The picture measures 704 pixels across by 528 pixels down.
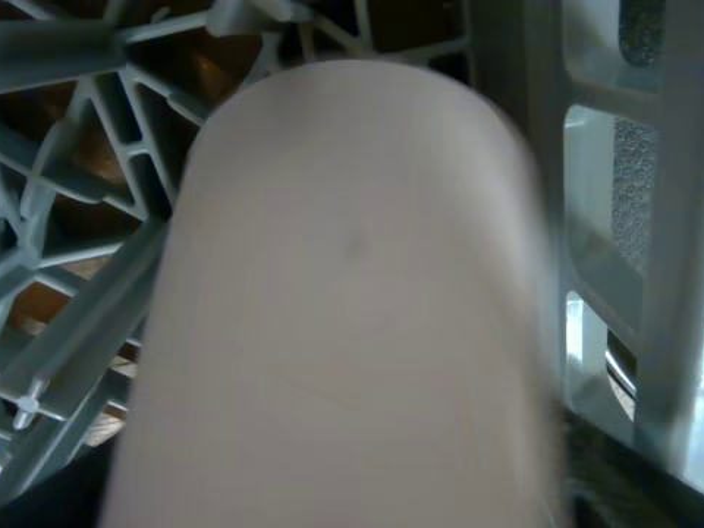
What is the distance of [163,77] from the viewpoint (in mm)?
133

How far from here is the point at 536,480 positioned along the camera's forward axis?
68 mm

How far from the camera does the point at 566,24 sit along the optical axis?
0.080m

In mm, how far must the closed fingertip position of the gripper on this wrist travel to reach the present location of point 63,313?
65

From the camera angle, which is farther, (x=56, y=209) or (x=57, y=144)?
(x=56, y=209)

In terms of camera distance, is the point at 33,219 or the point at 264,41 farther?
the point at 33,219

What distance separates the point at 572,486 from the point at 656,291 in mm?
34

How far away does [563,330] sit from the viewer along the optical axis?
0.358ft

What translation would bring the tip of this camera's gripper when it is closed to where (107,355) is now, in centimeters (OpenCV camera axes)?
(-5.0, -1.5, 0.1)

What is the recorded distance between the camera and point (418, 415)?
0.210 feet

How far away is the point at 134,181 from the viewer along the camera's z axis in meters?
0.141

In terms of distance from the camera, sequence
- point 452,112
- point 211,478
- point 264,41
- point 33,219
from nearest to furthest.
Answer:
1. point 211,478
2. point 452,112
3. point 264,41
4. point 33,219

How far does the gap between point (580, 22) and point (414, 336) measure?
0.196 ft

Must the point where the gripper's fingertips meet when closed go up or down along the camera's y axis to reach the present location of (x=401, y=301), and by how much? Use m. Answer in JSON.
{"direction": "up", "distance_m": 0.028}

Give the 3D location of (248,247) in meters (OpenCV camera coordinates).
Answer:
(-0.016, -0.003, 0.076)

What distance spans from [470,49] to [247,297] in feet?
0.319

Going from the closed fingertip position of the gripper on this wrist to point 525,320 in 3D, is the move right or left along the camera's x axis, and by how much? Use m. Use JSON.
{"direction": "right", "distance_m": 0.028}

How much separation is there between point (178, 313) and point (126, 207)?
0.085 meters

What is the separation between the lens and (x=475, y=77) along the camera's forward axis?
0.131 metres

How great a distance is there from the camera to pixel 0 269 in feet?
0.474

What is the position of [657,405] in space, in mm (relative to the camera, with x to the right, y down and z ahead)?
(50, 23, 77)

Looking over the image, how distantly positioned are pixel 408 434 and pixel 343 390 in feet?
0.034

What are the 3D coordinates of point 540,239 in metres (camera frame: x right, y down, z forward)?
(0.037, -0.005, 0.093)

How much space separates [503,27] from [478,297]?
6.7cm

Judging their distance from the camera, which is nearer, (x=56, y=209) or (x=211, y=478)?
(x=211, y=478)

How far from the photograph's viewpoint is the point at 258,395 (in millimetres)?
65

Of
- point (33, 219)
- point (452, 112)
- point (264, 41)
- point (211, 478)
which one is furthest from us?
point (33, 219)
